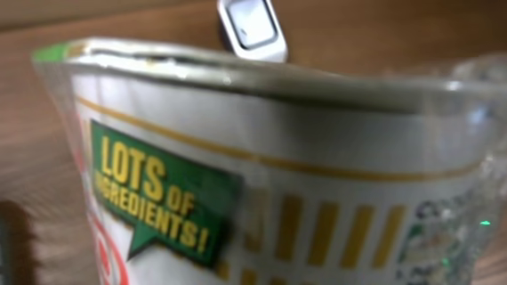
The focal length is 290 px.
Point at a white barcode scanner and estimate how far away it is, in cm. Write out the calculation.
Position in the image: (253, 38)
Opposite edges: (222, 31), (281, 31)
Size in the image = 281 - 222 = 59 px
Physical size ≈ 9.6 cm
Depth = focal length * physical size / size in the image = 290 * 9.6 / 59 = 47.2 cm
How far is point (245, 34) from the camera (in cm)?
45.5
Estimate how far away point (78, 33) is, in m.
0.489
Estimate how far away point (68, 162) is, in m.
0.434
